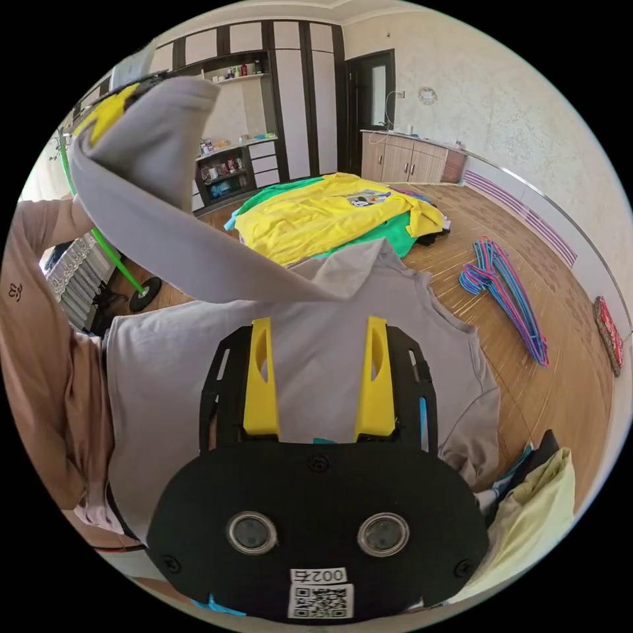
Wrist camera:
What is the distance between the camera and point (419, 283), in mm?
416 mm.

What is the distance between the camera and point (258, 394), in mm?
70 mm.

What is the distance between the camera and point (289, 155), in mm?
2330 mm.

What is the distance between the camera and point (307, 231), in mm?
527 mm.

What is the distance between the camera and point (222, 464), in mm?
41 mm.

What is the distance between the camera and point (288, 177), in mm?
2642 mm.

